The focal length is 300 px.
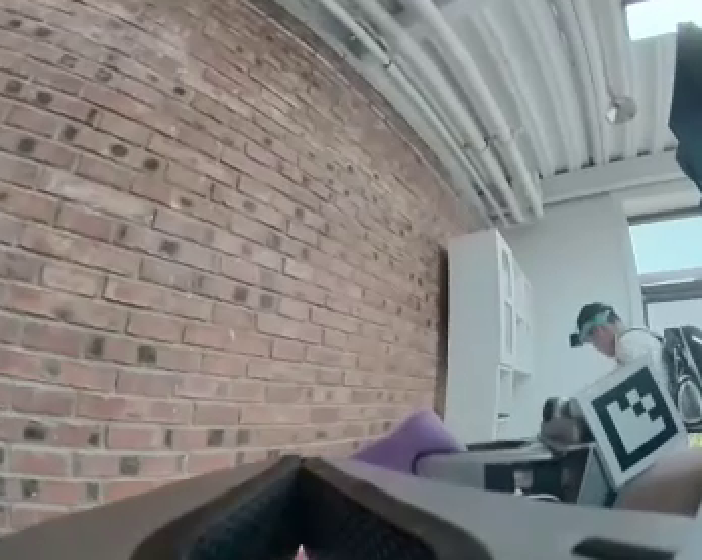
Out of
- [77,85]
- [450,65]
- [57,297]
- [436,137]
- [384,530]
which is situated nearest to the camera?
[384,530]

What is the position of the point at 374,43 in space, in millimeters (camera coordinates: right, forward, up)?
(132, 1182, 1030)

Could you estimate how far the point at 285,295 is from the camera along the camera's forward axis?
0.82 meters

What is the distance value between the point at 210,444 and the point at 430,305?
1209 mm

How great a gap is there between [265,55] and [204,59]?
0.854ft

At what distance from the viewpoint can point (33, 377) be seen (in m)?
0.34

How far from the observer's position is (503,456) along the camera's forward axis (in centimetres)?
18.3

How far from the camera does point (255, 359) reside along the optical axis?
71.5 centimetres

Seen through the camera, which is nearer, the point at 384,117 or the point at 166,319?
the point at 166,319

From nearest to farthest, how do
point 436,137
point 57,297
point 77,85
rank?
point 57,297 < point 77,85 < point 436,137

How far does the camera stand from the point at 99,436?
408mm

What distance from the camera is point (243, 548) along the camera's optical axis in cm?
6.1

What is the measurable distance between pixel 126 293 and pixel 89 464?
1.150 feet

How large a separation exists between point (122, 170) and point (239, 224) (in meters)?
0.31

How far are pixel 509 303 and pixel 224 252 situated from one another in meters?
1.41

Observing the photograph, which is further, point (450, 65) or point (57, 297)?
point (450, 65)

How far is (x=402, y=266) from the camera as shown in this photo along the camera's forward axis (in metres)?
1.35

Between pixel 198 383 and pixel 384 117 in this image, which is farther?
pixel 384 117

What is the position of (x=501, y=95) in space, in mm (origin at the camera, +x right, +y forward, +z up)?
(998, 1808, 1200)

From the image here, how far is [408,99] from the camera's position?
1522 mm

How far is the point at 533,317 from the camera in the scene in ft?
7.48

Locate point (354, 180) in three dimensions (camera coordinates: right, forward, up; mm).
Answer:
(17, 1167, 385)

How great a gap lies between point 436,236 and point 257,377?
4.312ft
